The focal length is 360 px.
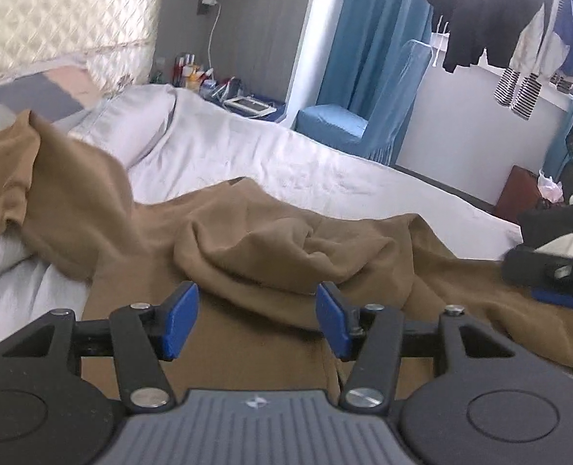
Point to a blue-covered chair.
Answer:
(351,119)

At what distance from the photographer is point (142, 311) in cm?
10.1

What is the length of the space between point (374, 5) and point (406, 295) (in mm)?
2371

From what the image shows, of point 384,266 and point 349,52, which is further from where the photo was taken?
point 349,52

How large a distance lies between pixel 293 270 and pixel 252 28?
1563 mm

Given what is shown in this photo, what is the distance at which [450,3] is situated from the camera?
1693mm

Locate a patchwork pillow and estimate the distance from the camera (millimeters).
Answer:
(30,92), 680 millimeters

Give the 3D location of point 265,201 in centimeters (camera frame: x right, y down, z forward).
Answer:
(-3.8, -5.6, 67.2)

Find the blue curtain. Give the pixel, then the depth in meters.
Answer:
[376, 46], 2.290 meters

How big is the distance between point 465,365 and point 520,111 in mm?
2184

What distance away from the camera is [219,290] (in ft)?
1.62

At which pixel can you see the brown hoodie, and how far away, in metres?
(259, 250), 0.490 metres

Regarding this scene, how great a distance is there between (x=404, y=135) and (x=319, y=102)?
664 mm

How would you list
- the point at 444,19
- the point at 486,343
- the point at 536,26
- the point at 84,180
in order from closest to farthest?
the point at 486,343 → the point at 84,180 → the point at 536,26 → the point at 444,19

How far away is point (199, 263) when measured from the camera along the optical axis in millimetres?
516

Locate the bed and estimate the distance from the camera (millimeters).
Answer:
[308, 163], 952 millimeters

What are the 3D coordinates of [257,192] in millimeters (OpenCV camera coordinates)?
(-55, -76, 681)

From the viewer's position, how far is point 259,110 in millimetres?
1556

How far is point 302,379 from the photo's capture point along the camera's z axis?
424mm

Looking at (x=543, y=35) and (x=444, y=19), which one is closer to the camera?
(x=543, y=35)

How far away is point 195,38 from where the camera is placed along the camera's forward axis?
5.256 ft

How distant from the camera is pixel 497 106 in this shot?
88.82 inches
